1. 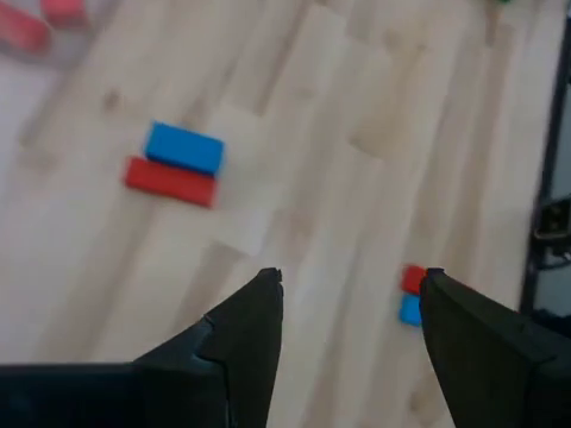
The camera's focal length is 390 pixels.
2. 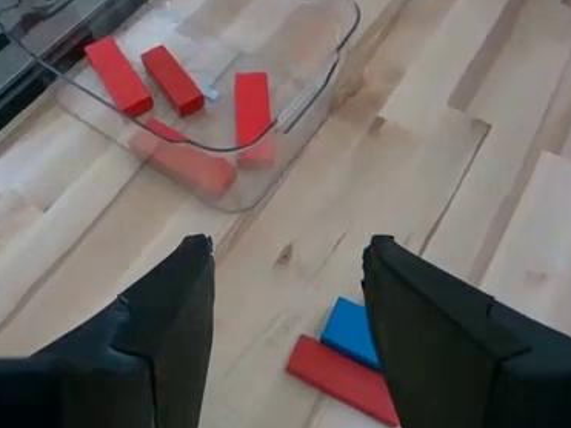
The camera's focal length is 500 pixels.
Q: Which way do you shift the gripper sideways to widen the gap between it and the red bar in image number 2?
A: right
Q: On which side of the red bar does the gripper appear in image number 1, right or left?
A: right
